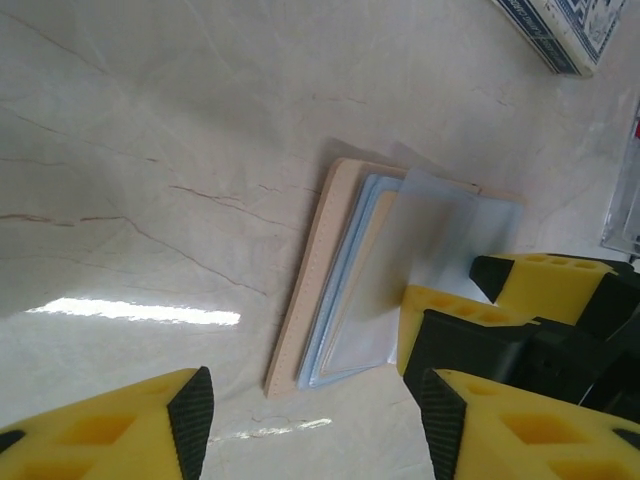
How far away from the viewer does the surface at column 376, row 67 sit, in cm? Answer: 13.6 centimetres.
Camera distance of the surface at column 381, row 124, in cm? Answer: Depth: 14.7 centimetres.
Distance of the surface at column 334, row 399 from the lens, in cm? Answer: Somewhere near 20.0 centimetres.
Find the depth of the surface at column 240, row 357. Measure in cm. Answer: The depth is 15.1 centimetres.
Which has the lower depth value, the surface at column 515, row 359 or the surface at column 73, row 87? Answer: The closer one is the surface at column 73, row 87.
Now find how far the surface at column 515, row 359 is from the surface at column 73, row 87. Measure in cm. Answer: I get 14.5 centimetres.
Based on this photo, what's the distance between the surface at column 376, row 67 and the surface at column 334, row 399, in cm? Answer: I'd say 15.6 centimetres.
